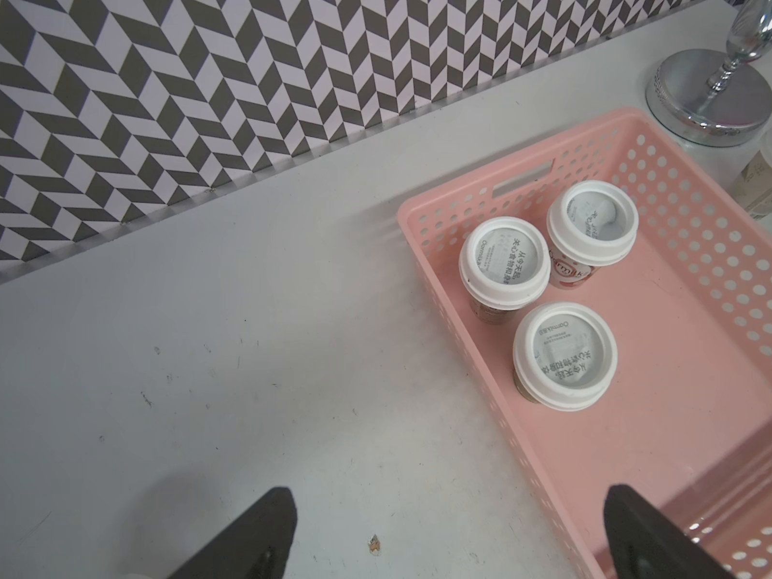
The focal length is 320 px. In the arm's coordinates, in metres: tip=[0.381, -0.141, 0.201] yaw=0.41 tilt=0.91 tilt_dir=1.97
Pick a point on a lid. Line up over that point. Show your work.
Lid: pixel (565, 351)
Where the gripper would land: (430, 479)
Error right in the image ~ 0.097 m
Error up in the image ~ 0.079 m
Image right, in the arm's axes = (cos(yaw), sin(yaw)) = (cos(0.41), sin(0.41)) = (0.917, 0.399)
Image up, in the arm's axes = (-sin(yaw), cos(yaw)) = (-0.399, 0.917)
Move = error right * image right + error up * image up = 0.097 * (0.917, 0.399) + 0.079 * (-0.399, 0.917) = (0.057, 0.111) m
Target = tip + move = (0.381, -0.141) + (0.057, 0.111) = (0.438, -0.030) m
Distance to move = sqrt(0.057**2 + 0.111**2) = 0.125 m
Lined up to begin with (within 0.02 m)? 0.125 >= 0.02, so no
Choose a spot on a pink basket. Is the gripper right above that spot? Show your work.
Pink basket: pixel (729, 420)
Where the gripper would land: (430, 479)
Error right in the image ~ 0.259 m
Error up in the image ~ 0.041 m
Image right, in the arm's axes = (cos(yaw), sin(yaw)) = (cos(0.41), sin(0.41)) = (0.917, 0.399)
Image up, in the arm's axes = (-sin(yaw), cos(yaw)) = (-0.399, 0.917)
Move = error right * image right + error up * image up = 0.259 * (0.917, 0.399) + 0.041 * (-0.399, 0.917) = (0.221, 0.141) m
Target = tip + move = (0.381, -0.141) + (0.221, 0.141) = (0.602, 0.000) m
Distance to move = sqrt(0.221**2 + 0.141**2) = 0.262 m
Lined up (within 0.02 m)? 0.262 >= 0.02, so no
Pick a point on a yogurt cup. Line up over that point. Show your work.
Yogurt cup: pixel (594, 213)
Where the gripper would land: (430, 479)
Error right in the image ~ 0.145 m
Error up in the image ~ 0.195 m
Image right, in the arm's axes = (cos(yaw), sin(yaw)) = (cos(0.41), sin(0.41)) = (0.917, 0.399)
Image up, in the arm's axes = (-sin(yaw), cos(yaw)) = (-0.399, 0.917)
Move = error right * image right + error up * image up = 0.145 * (0.917, 0.399) + 0.195 * (-0.399, 0.917) = (0.055, 0.237) m
Target = tip + move = (0.381, -0.141) + (0.055, 0.237) = (0.436, 0.096) m
Distance to move = sqrt(0.055**2 + 0.237**2) = 0.243 m
Lined up to begin with (within 0.02 m)? 0.243 >= 0.02, so no
